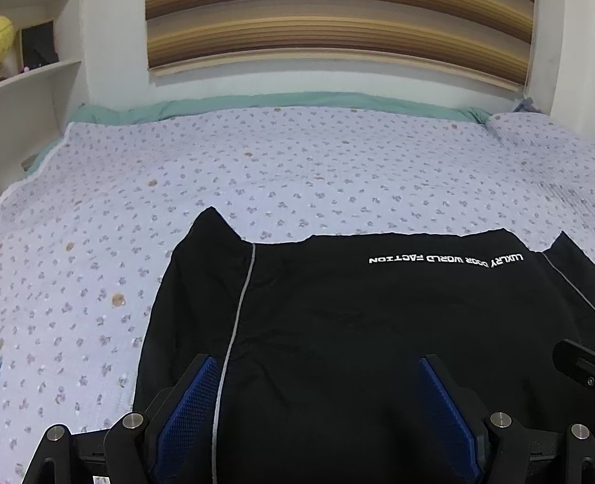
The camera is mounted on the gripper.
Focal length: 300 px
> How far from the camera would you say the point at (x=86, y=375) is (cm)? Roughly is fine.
25 cm
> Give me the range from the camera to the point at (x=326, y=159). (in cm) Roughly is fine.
64 cm
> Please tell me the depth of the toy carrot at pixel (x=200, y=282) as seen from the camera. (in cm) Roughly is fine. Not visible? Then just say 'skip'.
skip
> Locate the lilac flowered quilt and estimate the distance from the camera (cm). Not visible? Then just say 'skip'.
(x=277, y=161), 64 cm
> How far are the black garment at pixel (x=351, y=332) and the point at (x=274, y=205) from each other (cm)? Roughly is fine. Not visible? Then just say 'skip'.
32 cm
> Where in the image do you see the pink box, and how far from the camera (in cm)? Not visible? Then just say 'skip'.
skip
